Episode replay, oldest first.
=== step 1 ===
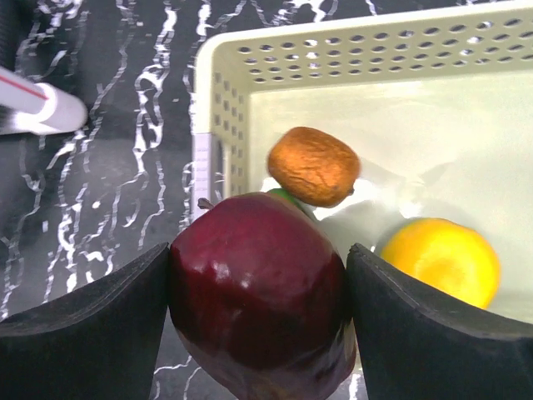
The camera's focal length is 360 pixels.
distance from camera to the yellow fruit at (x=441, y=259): 22.5 cm
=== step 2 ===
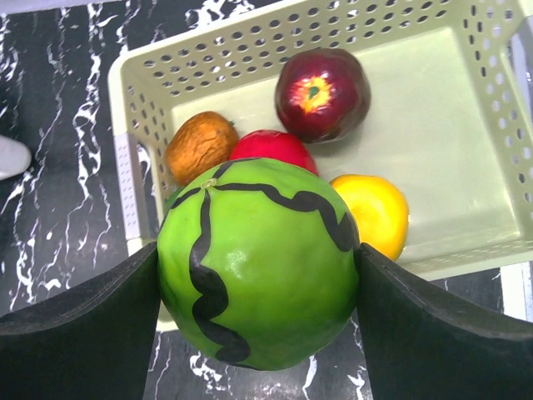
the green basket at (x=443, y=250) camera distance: 28.4 cm
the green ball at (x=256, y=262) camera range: 10.7 cm
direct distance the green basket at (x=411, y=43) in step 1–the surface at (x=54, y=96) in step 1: 27.7 cm
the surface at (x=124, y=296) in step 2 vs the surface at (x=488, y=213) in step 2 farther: the surface at (x=488, y=213) in step 2
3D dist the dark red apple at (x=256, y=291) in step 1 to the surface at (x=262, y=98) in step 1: 22.7 cm
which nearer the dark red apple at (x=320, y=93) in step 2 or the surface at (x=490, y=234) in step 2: the dark red apple at (x=320, y=93) in step 2
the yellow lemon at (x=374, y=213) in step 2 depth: 24.8 cm
